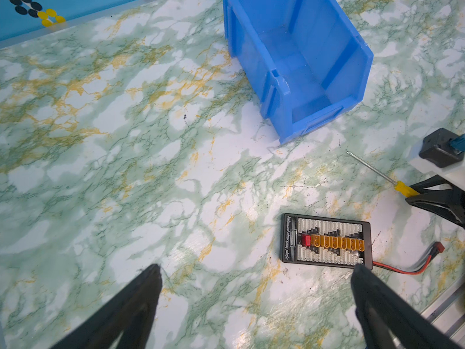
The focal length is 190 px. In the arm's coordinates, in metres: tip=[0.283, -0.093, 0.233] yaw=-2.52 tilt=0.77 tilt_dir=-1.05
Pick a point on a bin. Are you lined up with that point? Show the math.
Bin: at (299, 69)
Going straight down, the gripper lands at: (239, 242)
Offset right in the picture ≈ 0.114 m
Offset up in the picture ≈ 0.301 m
Picture right, in the arm's axes = (cos(yaw), sin(yaw)) = (cos(-2.52), sin(-2.52)) = (-0.813, -0.582)
Picture up, in the arm's axes = (-sin(yaw), cos(yaw)) = (0.582, -0.813)
Move = offset right * picture right + offset up * picture up = 0.114 * (-0.813, -0.582) + 0.301 * (0.582, -0.813) = (0.082, -0.311) m
Target = tip + move = (0.283, -0.093) + (0.082, -0.311) = (0.365, -0.404) m
Length of the move = sqrt(0.082^2 + (-0.311)^2) = 0.322 m
Lined up (within 0.02 m)? 0.322 >= 0.02, so no
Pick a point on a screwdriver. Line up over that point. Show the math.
Screwdriver: at (405, 189)
Going straight down, the gripper lands at: (239, 242)
Offset right in the picture ≈ 0.272 m
Offset up in the picture ≈ 0.074 m
Picture right, in the arm's axes = (cos(yaw), sin(yaw)) = (cos(-2.52), sin(-2.52)) = (-0.813, -0.582)
Picture up, in the arm's axes = (-sin(yaw), cos(yaw)) = (0.582, -0.813)
Move = offset right * picture right + offset up * picture up = 0.272 * (-0.813, -0.582) + 0.074 * (0.582, -0.813) = (-0.178, -0.218) m
Target = tip + move = (0.283, -0.093) + (-0.178, -0.218) = (0.105, -0.311) m
Length of the move = sqrt((-0.178)^2 + (-0.218)^2) = 0.281 m
Lined up before the move (within 0.02 m)? 0.281 >= 0.02, so no
